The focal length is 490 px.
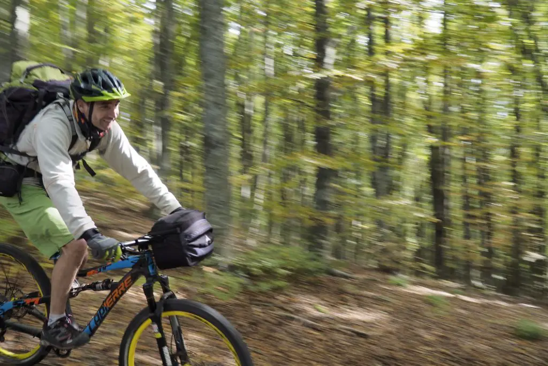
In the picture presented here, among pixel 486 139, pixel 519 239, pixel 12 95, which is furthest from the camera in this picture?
pixel 519 239

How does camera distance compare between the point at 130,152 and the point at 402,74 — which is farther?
the point at 402,74

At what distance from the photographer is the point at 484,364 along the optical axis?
5.15m

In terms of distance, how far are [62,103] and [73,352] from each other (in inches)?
88.2

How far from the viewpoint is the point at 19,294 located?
12.9ft

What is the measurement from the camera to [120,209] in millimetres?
11008

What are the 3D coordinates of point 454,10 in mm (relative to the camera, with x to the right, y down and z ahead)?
(2816, -2687, 7613)

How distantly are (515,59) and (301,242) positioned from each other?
5.31 m

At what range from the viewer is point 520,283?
14.1 metres

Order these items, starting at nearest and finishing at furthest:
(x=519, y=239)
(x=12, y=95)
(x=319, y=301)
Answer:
(x=12, y=95), (x=319, y=301), (x=519, y=239)

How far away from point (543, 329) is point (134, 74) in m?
8.03

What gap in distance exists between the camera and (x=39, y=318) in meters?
3.73

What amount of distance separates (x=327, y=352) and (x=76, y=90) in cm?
349

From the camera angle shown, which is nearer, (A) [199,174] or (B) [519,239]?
(A) [199,174]

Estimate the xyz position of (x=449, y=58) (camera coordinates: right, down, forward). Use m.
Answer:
(2.55, -1.81, 7.11)

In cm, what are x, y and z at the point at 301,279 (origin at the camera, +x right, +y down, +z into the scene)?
(39, 140, 704)

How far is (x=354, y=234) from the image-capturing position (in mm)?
11109

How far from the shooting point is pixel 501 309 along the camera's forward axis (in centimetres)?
783

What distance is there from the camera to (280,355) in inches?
191

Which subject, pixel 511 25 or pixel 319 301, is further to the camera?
pixel 511 25

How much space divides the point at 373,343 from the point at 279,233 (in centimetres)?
1064

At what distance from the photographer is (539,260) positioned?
13.3m

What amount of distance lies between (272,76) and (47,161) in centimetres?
498
